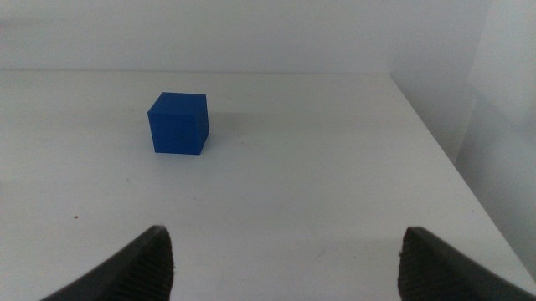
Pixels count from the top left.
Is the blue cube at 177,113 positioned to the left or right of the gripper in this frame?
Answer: left
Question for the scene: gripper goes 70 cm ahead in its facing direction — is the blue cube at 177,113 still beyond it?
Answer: No.
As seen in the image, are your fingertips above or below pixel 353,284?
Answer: Above.
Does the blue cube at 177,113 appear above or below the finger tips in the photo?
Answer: Above.
